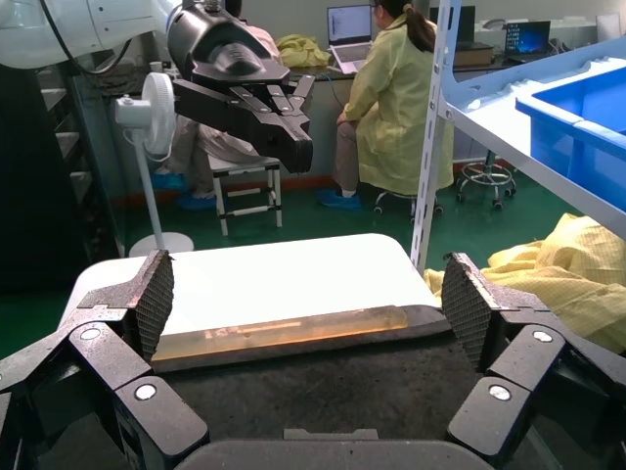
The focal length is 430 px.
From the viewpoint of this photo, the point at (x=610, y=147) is 0.33 m away.
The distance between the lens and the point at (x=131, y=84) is 2.22 m.
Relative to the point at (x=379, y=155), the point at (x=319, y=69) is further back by 0.43 m.
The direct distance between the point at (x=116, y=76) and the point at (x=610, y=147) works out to 2.51 m.
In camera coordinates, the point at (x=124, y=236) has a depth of 2.15 m.
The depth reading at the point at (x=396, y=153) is 2.13 m.
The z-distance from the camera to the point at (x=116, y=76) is 2.31 m.
